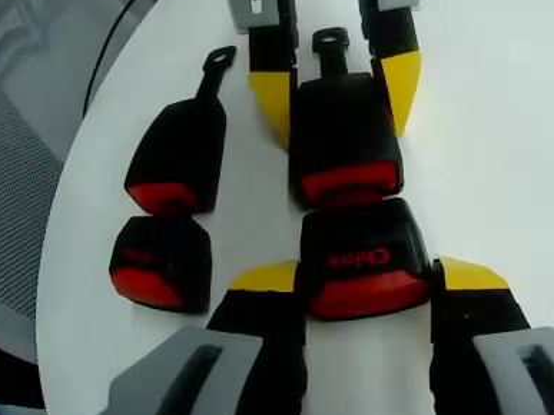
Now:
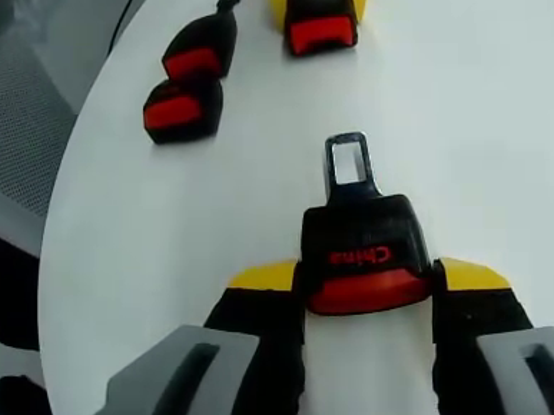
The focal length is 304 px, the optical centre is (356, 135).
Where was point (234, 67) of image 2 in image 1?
[223, 186]
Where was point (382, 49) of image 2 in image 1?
[434, 177]
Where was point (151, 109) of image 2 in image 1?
[118, 273]
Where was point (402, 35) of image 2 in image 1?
[460, 148]
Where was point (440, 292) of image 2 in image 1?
on the gripper
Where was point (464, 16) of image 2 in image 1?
[535, 109]
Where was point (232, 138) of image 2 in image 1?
hidden
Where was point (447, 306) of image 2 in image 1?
on the gripper
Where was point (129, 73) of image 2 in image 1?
[101, 158]
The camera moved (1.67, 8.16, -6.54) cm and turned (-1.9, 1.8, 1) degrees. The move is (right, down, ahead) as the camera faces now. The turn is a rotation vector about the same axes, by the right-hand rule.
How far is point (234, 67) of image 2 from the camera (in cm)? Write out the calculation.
In image 1: (223, 186)
Lens distortion: too large to triangulate
Depth by eye ≈ 22.5 cm
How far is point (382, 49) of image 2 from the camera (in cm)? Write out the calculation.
In image 1: (434, 177)
Lens distortion: small
With the camera's turn undone = (434, 177) rotated by (1.9, -1.8, -1) degrees = (424, 165)
Shift in y = 165 - 49 = 116 px
Pixels from centre = 165 - 135 = 30 px
Depth = (focal length * move down - pixels from centre * move ahead) / shift = (304 * 8.16 - 30 * (-6.54)) / 116 = (2480.64 - (-196.2)) / 116 = 2676.84 / 116 = 23.1 cm
